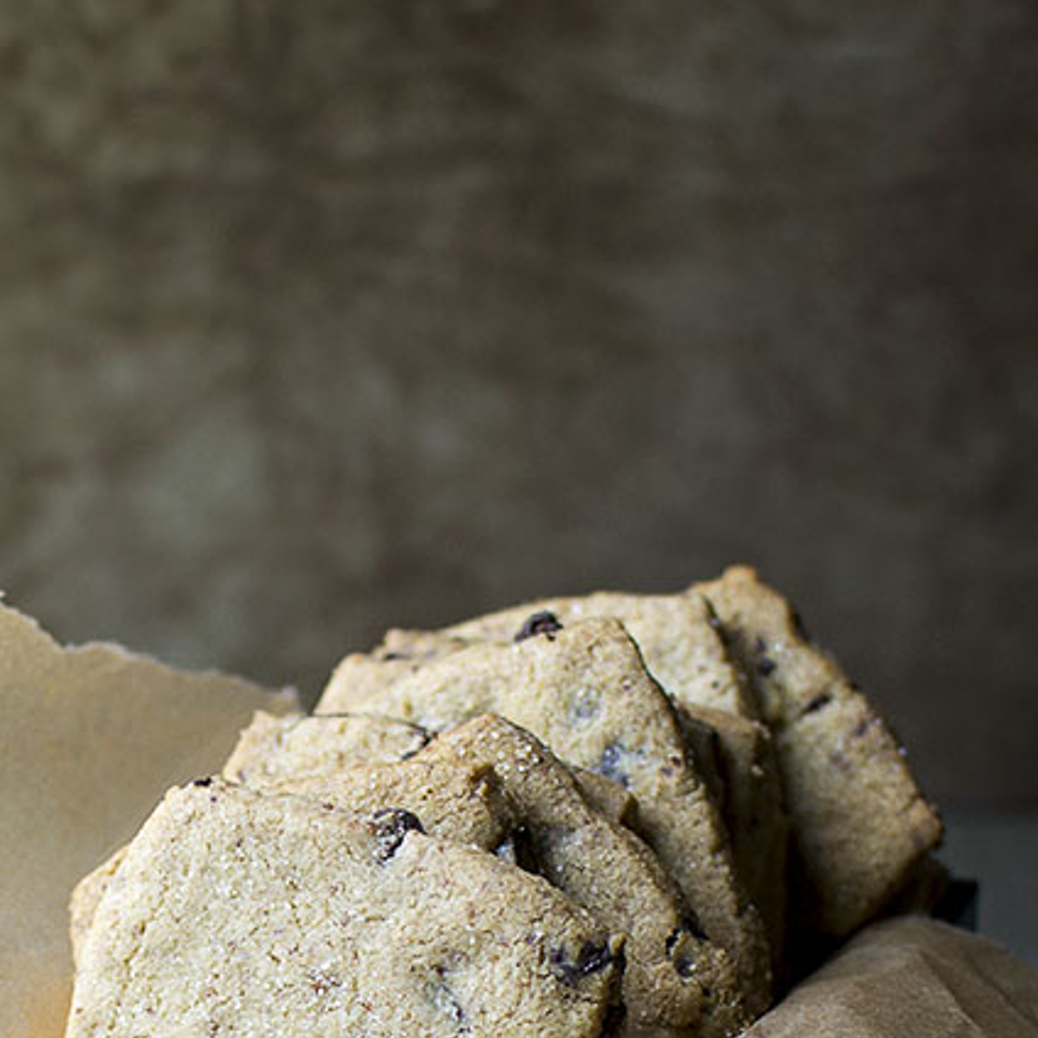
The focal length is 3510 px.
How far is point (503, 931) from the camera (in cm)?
52.1
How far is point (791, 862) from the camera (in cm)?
60.7
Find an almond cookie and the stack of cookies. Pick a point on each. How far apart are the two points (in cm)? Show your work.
Almond cookie: pixel (334, 963), depth ≈ 52.9 cm
Stack of cookies: pixel (503, 862), depth ≈ 52.5 cm
Difference in the image plane ≈ 2.9 cm
Depth difference = 52.9 − 52.5 = 0.4 cm
Total distance = √(difference in the image plane² + depth difference²) = √(2.9² + 0.4²) = 2.9 cm
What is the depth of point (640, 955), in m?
0.538
